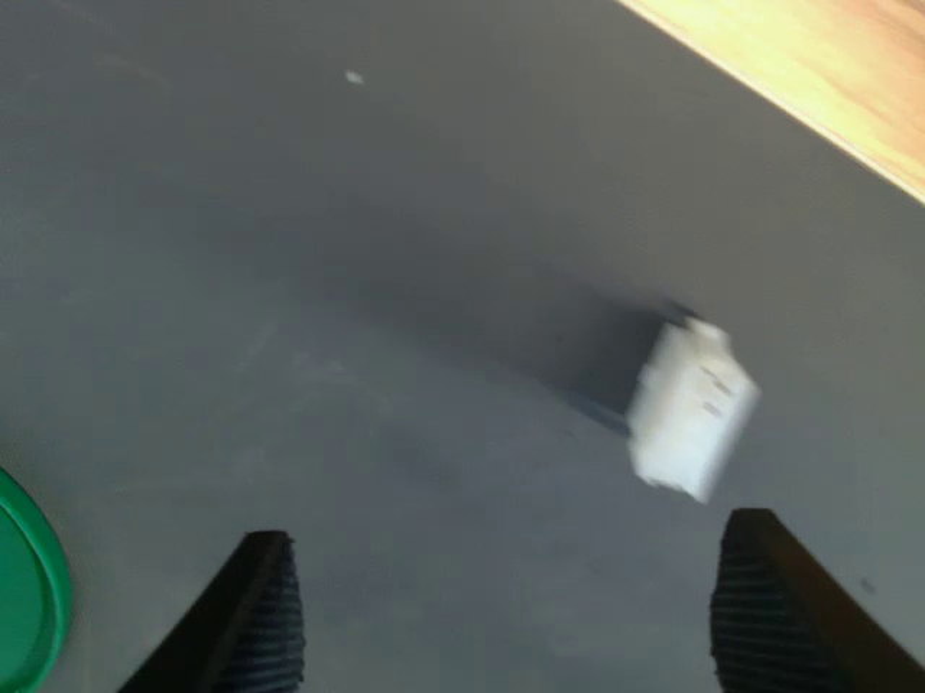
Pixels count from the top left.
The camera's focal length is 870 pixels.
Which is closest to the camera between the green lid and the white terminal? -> the white terminal
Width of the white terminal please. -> about 1.0 in
